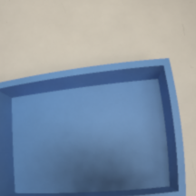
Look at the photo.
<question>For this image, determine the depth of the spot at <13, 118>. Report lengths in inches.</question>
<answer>Approximately 8.2 in.</answer>
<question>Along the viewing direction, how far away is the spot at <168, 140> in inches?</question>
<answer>Approximately 7.2 in.</answer>
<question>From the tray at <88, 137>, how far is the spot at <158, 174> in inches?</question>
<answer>Approximately 2.8 in.</answer>
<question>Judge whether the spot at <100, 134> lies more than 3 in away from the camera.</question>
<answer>Yep.</answer>
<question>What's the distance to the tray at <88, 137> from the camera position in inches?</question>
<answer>Approximately 7.7 in.</answer>
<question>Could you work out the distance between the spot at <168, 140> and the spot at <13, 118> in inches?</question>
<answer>Approximately 5.8 in.</answer>
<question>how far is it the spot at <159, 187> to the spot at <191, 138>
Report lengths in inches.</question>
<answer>Approximately 2.0 in.</answer>
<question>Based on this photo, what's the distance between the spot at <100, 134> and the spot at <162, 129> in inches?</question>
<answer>Approximately 2.2 in.</answer>
